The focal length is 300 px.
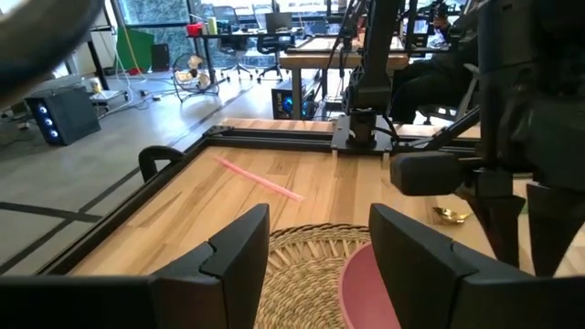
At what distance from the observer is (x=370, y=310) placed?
0.953 ft

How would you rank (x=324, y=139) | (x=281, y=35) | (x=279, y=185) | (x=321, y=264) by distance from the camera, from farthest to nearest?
1. (x=281, y=35)
2. (x=324, y=139)
3. (x=279, y=185)
4. (x=321, y=264)

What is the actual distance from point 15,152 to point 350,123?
12.161ft

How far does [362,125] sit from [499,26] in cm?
43.5

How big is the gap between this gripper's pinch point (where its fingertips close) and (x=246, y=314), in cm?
4.4

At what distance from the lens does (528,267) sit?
14.34 inches

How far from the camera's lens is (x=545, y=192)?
206mm

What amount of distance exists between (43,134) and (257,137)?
3.362 meters

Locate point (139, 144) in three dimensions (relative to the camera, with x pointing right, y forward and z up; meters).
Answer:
(-1.557, 2.951, 0.224)

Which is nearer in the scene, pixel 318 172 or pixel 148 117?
pixel 318 172

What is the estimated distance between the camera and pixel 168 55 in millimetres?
4744

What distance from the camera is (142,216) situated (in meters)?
0.492

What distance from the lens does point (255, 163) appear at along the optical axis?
2.118 feet

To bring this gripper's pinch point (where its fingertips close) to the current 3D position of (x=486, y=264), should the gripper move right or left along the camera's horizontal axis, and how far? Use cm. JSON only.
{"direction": "right", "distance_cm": 3.1}

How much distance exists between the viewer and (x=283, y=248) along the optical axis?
0.401 m

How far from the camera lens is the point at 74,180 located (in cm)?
237.5

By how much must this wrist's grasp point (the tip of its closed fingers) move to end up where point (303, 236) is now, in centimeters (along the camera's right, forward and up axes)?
(0.2, 31.1, -7.9)

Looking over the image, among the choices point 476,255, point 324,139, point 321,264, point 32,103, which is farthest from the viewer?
point 32,103

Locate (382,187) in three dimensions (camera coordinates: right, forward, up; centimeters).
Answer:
(15.9, 53.6, -3.7)

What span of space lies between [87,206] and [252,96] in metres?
2.685

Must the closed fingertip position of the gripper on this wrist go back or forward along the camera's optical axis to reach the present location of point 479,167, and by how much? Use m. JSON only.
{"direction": "forward", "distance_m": 0.112}

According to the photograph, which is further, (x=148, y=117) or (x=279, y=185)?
(x=148, y=117)

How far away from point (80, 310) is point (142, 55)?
563.8 cm

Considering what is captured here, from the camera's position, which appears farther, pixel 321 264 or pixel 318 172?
pixel 318 172

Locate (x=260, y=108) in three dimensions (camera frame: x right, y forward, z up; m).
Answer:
(-0.438, 3.739, 0.743)

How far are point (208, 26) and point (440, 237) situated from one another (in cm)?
483.3

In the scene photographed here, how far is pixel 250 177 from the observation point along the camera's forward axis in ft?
1.948
